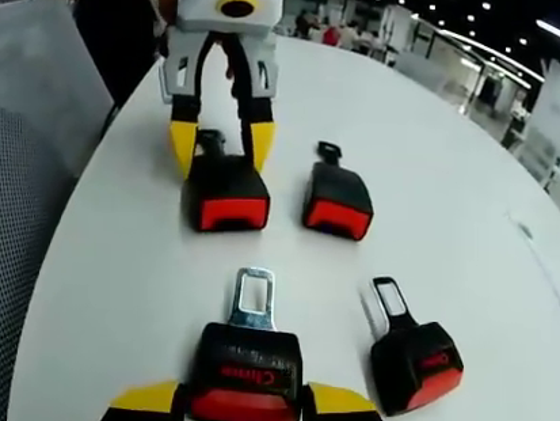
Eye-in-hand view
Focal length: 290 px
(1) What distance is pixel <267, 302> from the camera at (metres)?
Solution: 0.162m.
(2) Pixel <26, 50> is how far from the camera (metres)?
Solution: 0.185m.
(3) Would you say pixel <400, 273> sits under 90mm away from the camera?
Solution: Nope.
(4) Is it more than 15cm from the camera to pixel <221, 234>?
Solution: Yep.
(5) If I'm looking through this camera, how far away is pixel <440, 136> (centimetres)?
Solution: 57.1cm.
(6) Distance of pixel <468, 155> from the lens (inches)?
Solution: 21.5in.
